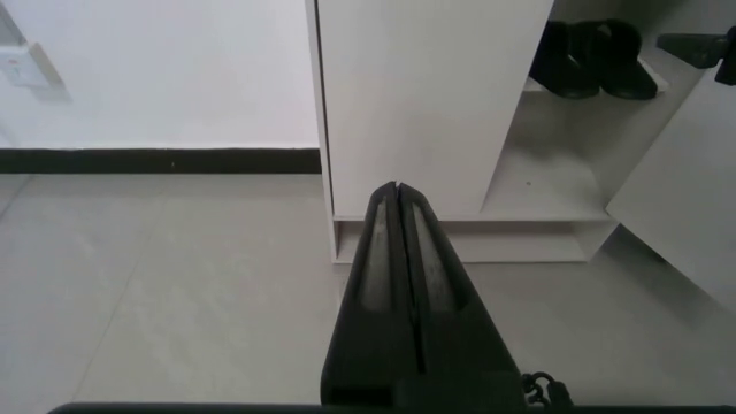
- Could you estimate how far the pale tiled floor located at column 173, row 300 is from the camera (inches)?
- around 21.3 inches
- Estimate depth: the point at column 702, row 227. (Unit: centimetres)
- around 39.9 centimetres
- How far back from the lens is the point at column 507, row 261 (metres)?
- around 0.592 metres
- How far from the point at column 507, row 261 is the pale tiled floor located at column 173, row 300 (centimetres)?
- around 51.2 centimetres
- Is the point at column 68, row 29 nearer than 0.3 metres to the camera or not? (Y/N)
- N
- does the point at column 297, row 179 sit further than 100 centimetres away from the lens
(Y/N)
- N
